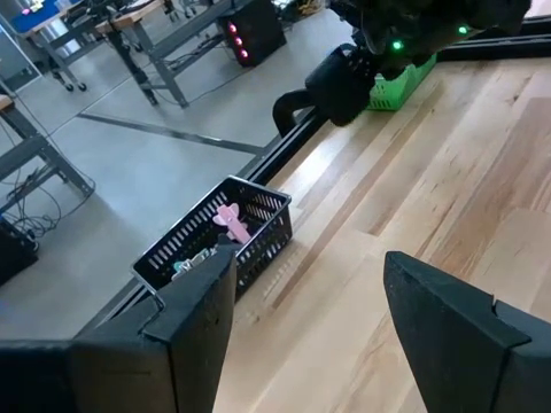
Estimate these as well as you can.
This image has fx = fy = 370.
<question>Depth of point x=455, y=124 from the viewer? (in feet) Digits only.</question>
<answer>1.4</answer>
<question>Tell me the distance from the viewpoint to point x=36, y=65. (in feet) Digits only.</question>
<answer>15.0</answer>
<question>Estimate the depth separation of point x=199, y=177 relative to point x=344, y=147. (in feet) Digits only.</question>
<answer>6.2</answer>
<question>Tell me the distance from the viewpoint to point x=206, y=107. (in feet) Digits only.</question>
<answer>10.4</answer>
